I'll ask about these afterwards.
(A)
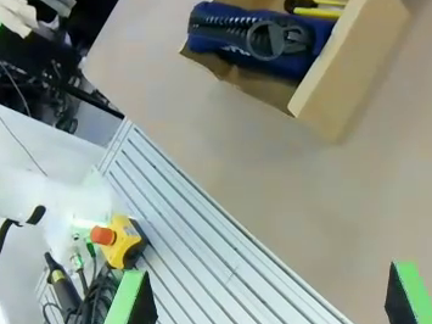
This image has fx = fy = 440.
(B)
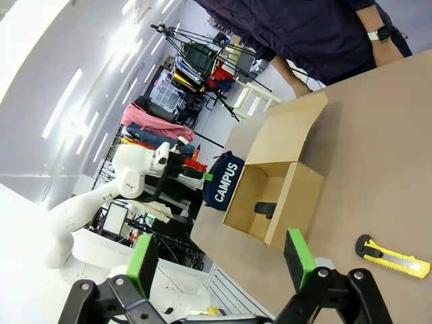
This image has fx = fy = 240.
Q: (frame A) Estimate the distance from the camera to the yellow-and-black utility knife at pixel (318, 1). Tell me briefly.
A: 561 millimetres.
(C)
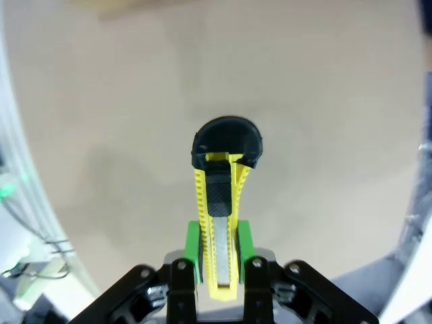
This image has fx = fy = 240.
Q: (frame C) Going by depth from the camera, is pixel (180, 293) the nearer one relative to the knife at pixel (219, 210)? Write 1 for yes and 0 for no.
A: 1
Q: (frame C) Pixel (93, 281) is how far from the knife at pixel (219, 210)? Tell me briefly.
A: Around 346 millimetres, point to point.
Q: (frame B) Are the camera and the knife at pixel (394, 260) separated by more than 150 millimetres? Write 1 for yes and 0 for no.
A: 1
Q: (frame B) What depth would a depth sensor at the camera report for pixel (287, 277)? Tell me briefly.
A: Depth: 473 millimetres.
